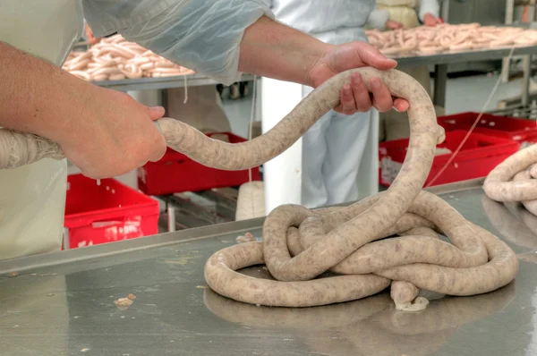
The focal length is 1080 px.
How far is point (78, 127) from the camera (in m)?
2.334
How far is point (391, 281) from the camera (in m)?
2.524
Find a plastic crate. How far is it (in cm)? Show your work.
Location: (459, 167)
Edge pixels: (380, 164), (516, 149)
Apparent size = √((516 − 380)² + (164 − 149)²) = 137 px
True size ≈ 55.0 cm
Depth = focal length × true size ÷ apparent size = 1080 × 55.0 ÷ 137 = 433.6 cm
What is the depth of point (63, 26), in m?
2.662
